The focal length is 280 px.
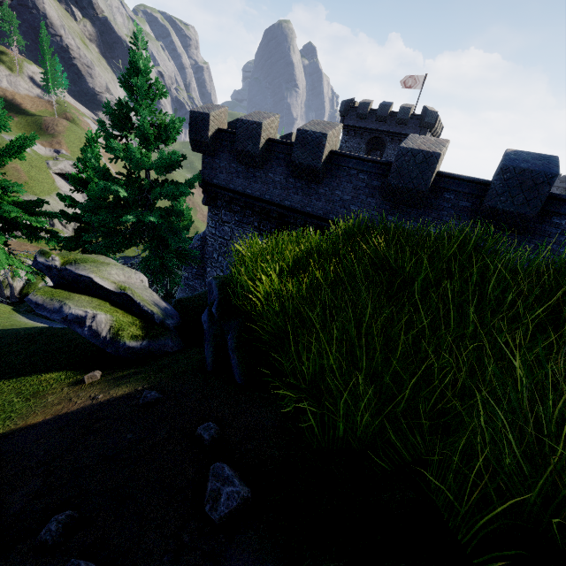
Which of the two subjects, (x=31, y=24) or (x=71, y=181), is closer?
(x=71, y=181)

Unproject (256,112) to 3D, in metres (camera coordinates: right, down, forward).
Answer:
(-1.17, -7.65, 12.72)

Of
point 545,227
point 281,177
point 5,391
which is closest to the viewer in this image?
point 5,391

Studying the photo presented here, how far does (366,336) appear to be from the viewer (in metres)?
3.11

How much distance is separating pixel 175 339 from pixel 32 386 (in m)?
2.12

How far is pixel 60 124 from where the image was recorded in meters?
58.7

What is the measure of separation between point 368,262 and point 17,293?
2828 centimetres

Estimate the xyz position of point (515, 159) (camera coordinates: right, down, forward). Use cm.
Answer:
(684, -364, 834)

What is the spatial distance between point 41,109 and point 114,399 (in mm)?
87181

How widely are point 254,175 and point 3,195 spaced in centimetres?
945

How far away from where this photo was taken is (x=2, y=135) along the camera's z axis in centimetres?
4531

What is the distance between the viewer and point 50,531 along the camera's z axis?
1743 millimetres

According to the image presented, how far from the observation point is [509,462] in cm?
144

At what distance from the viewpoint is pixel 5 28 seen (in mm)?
57375

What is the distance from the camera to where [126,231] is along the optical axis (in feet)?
45.8

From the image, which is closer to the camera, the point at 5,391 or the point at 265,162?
the point at 5,391

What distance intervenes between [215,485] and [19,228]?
13864mm

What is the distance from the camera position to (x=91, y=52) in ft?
254

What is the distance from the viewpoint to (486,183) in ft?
29.3

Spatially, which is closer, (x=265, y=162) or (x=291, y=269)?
(x=291, y=269)

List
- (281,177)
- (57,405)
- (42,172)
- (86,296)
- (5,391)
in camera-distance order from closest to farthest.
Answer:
1. (57,405)
2. (5,391)
3. (86,296)
4. (281,177)
5. (42,172)

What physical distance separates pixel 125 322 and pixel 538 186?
10888 mm

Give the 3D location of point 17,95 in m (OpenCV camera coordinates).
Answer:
(-55.99, -39.59, 59.62)
